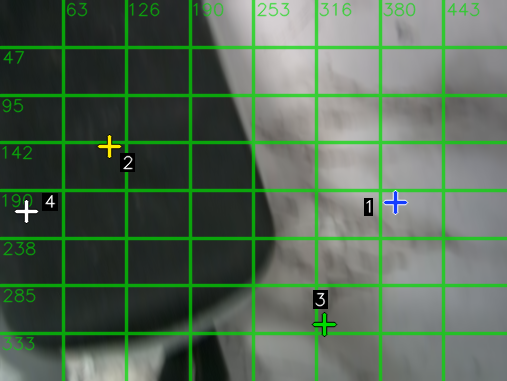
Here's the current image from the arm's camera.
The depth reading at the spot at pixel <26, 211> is 6 cm.
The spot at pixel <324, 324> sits 10 cm from the camera.
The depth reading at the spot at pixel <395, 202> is 11 cm.
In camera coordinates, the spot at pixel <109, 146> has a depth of 7 cm.
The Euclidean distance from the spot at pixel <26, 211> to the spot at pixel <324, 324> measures 10 cm.
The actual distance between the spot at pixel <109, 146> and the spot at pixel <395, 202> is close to 10 cm.
